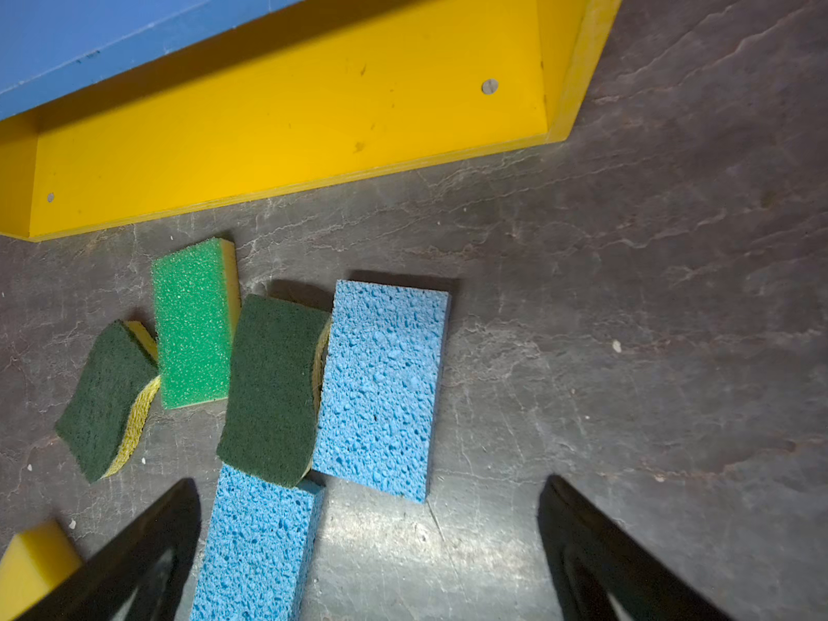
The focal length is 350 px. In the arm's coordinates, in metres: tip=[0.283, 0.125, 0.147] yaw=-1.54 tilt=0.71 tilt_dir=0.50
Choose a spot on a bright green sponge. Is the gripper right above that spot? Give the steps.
Bright green sponge: at (193, 322)
Going straight down, the gripper lands at: (434, 424)
Gap right in the image ≈ -0.180 m
Gap up in the image ≈ 0.063 m
Image right, in the arm's axes = (cos(yaw), sin(yaw)) = (cos(-1.54), sin(-1.54)) = (0.031, -1.000)
Image up, in the arm's axes = (-sin(yaw), cos(yaw)) = (1.000, 0.031)
Move = gap right × image right + gap up × image up = -0.180 × (0.031, -1.000) + 0.063 × (1.000, 0.031) = (0.057, 0.182) m
Target = tip + move = (0.283, 0.125) + (0.057, 0.182) = (0.340, 0.307) m
Length of the move = √(0.057² + 0.182²) = 0.191 m
Lined up (within 0.02 m)? 0.191 ≥ 0.02, so no
